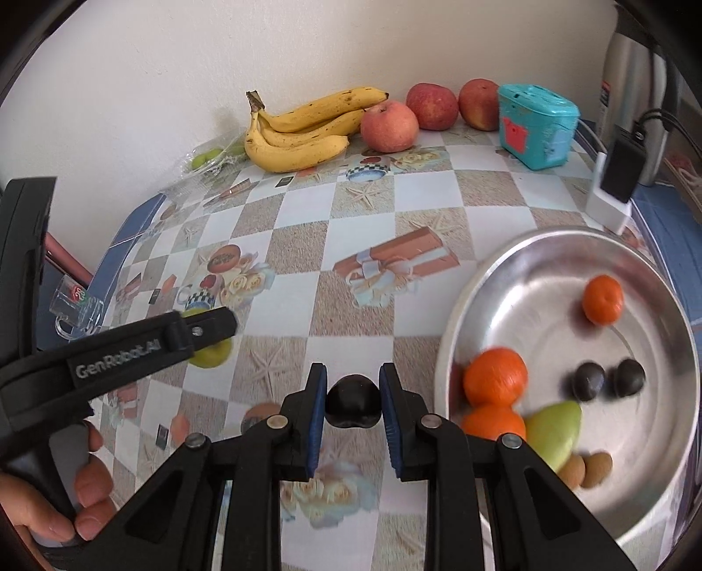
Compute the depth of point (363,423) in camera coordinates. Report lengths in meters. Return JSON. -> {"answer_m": 0.111}
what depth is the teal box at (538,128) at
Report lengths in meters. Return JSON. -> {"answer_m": 0.178}
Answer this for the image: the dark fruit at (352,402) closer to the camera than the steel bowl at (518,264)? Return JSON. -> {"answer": true}
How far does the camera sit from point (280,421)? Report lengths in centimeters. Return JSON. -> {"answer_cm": 7.8}
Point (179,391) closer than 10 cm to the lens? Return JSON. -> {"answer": false}
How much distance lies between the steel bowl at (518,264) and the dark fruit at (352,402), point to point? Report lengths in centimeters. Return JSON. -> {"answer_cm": 14.4}
